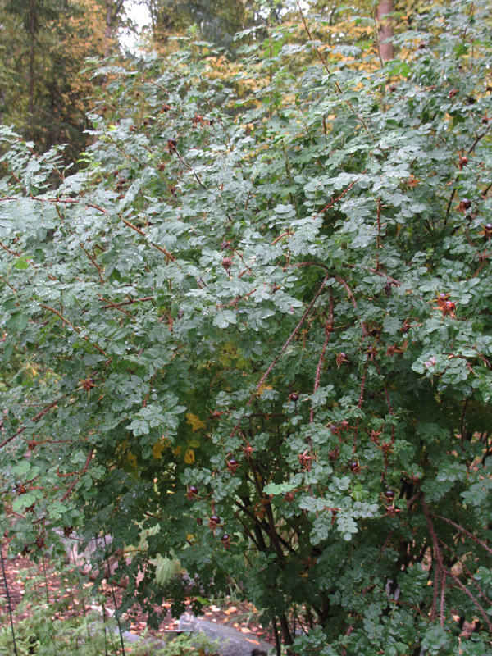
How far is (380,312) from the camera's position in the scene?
5.69 feet

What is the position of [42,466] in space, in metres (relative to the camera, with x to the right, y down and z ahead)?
(-0.67, 0.45, 1.74)

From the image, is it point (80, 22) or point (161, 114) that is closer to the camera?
point (161, 114)

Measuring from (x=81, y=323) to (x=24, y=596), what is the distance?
2662 mm

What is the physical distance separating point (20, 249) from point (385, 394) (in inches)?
52.3

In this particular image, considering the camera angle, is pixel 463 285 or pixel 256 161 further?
pixel 256 161

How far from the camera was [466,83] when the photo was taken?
84.2 inches

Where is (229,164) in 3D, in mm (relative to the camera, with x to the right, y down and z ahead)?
(-63, -613, 1990)

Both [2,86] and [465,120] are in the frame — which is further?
[2,86]

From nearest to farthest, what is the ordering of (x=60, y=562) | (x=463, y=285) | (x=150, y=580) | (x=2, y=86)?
1. (x=463, y=285)
2. (x=150, y=580)
3. (x=60, y=562)
4. (x=2, y=86)

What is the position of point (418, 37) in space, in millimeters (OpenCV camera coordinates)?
(746, -1256, 2295)

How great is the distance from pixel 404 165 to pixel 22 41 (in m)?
11.5

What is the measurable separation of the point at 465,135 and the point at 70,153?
11145 mm

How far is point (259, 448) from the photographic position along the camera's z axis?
179cm

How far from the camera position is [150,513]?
229 cm

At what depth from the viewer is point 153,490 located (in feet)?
6.97

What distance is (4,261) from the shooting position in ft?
5.33

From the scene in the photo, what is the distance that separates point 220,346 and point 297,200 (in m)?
0.75

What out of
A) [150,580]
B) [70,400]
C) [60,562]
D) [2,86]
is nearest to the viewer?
[70,400]

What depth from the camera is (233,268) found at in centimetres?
168

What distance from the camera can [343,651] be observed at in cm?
164

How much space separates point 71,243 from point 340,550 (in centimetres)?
138

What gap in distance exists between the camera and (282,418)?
86.9 inches
